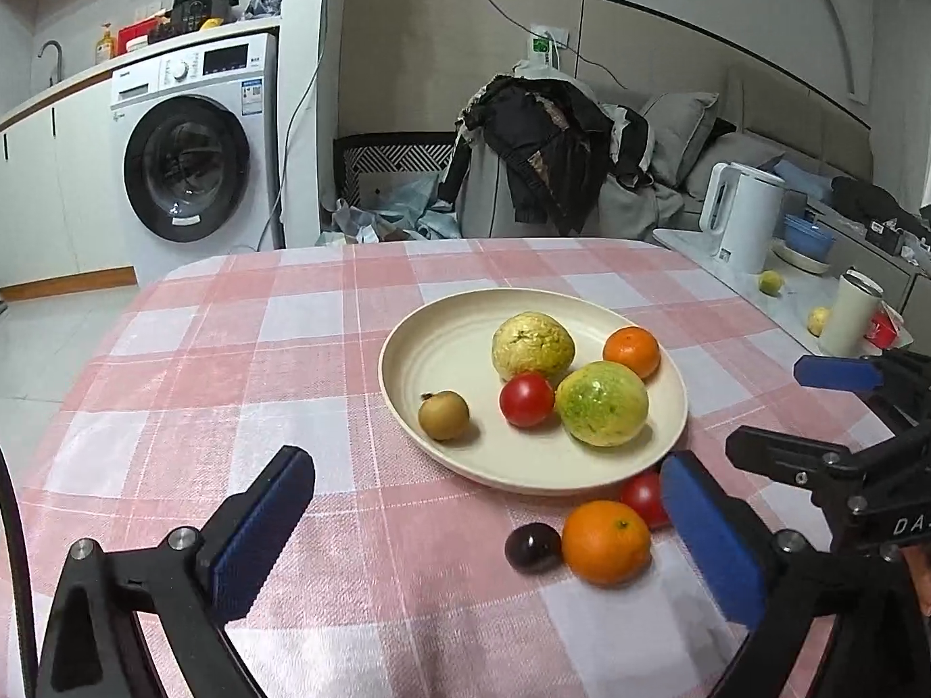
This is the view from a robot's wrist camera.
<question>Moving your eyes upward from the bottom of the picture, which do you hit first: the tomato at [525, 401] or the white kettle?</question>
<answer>the tomato</answer>
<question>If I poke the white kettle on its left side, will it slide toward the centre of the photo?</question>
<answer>no</answer>
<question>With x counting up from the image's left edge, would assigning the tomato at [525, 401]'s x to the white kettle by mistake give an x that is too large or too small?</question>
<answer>too small</answer>
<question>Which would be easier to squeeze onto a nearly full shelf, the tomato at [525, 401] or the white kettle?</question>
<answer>the tomato</answer>
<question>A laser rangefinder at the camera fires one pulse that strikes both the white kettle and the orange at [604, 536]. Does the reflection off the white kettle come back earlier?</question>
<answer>no</answer>
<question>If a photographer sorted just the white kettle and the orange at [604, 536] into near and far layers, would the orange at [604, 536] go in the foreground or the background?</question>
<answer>the foreground</answer>
